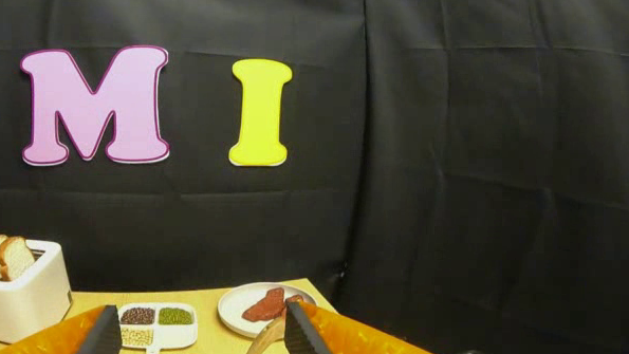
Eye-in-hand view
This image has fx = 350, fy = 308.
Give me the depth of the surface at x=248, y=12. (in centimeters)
Around 82.1 cm
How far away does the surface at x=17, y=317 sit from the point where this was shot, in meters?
Around 0.343 m
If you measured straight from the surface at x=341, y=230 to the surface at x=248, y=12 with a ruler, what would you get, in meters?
Around 0.805 m
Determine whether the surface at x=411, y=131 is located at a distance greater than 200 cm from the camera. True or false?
False
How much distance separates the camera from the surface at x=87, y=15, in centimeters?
Around 58.8 cm
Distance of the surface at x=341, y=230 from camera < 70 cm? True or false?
False
